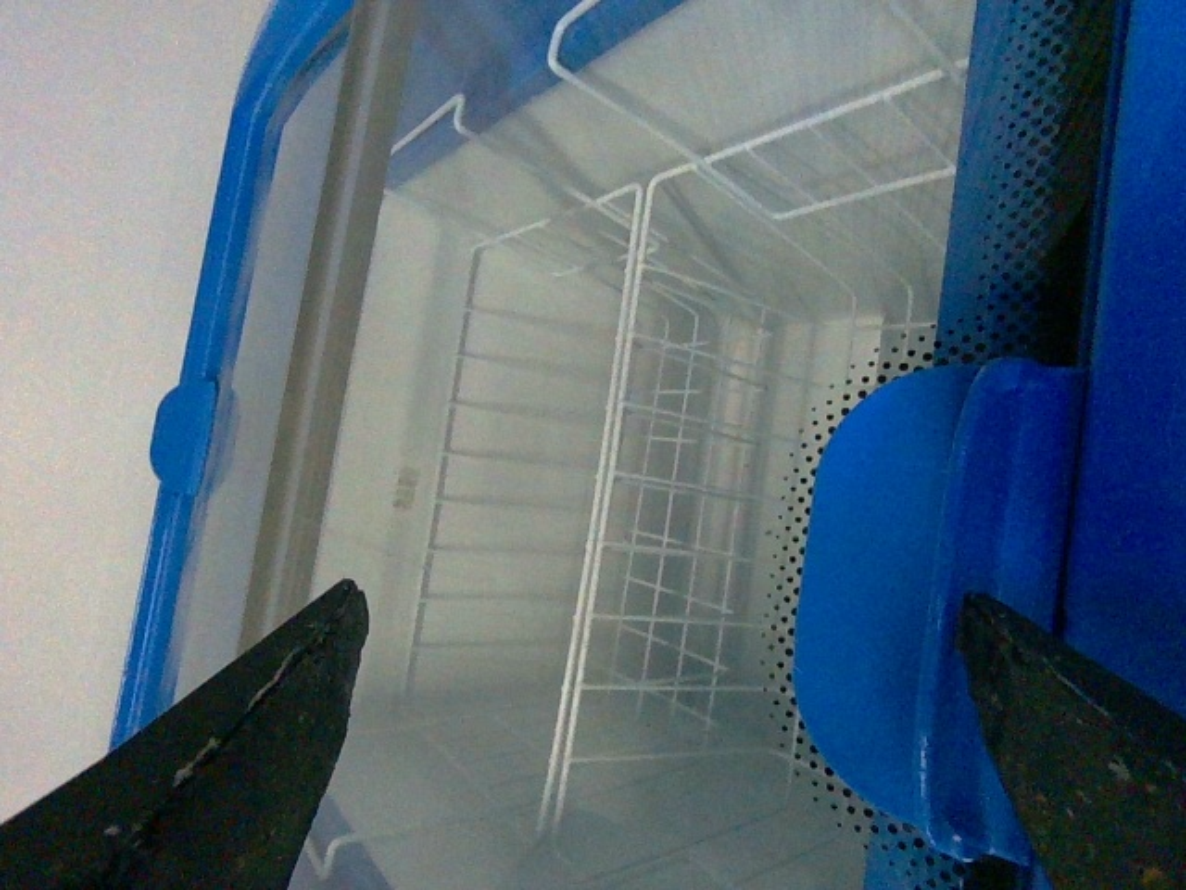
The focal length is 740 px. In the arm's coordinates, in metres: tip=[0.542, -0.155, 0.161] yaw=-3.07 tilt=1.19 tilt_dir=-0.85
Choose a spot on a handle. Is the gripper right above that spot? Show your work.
Handle: pixel (908, 631)
Spot straight below the gripper: (835, 627)
Offset right in the image ≈ 0.014 m
Offset up in the image ≈ -0.001 m
Image right, in the arm's axes = (cos(yaw), sin(yaw)) = (cos(-3.07), sin(-3.07)) = (-0.997, -0.072)
Image up, in the arm's axes = (-sin(yaw), cos(yaw)) = (0.072, -0.997)
Move = offset right × image right + offset up × image up = 0.014 × (-0.997, -0.072) + (-0.001) × (0.072, -0.997) = (-0.014, 0.000) m
Target = tip + move = (0.542, -0.155) + (-0.014, 0.000) = (0.528, -0.155) m
Distance to move = √((-0.014)² + 0.000²) = 0.014 m
Lined up (within 0.02 m)? 0.014 < 0.02, so yes
